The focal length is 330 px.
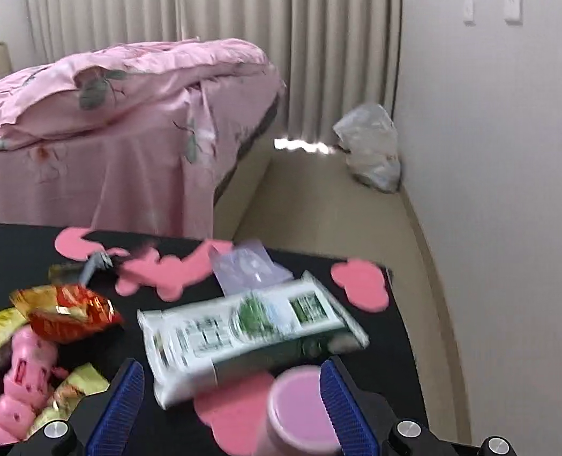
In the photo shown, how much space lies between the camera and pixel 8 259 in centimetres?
28.4

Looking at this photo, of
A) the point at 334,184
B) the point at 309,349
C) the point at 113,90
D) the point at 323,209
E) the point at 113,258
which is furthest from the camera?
the point at 334,184

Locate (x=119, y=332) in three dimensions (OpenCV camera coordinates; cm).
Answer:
(-13.2, 8.4, 23.9)

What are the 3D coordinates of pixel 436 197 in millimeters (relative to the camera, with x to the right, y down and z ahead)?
(602, -136, 1185)

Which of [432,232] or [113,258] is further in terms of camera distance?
[432,232]

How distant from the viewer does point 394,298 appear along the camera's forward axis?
0.33 meters

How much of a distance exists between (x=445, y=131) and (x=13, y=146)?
1.31 meters

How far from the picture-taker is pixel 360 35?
1.77 meters

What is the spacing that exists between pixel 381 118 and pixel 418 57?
0.40m

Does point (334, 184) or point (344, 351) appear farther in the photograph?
point (334, 184)

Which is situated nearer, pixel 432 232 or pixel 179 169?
pixel 179 169

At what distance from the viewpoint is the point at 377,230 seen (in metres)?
1.35

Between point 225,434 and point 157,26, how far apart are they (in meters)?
2.40

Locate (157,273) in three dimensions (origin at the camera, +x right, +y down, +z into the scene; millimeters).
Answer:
(-121, 43, 306)

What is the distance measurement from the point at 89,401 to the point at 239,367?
0.15m

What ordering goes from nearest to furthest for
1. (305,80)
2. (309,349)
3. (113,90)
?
(309,349), (113,90), (305,80)

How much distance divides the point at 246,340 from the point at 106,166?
356mm

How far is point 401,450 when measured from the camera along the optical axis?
0.06m

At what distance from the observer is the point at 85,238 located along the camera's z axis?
335 millimetres

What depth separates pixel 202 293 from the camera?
295 millimetres

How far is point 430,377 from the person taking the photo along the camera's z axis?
765 mm

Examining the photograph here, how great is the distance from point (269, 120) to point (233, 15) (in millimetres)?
1017

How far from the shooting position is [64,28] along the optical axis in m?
1.81
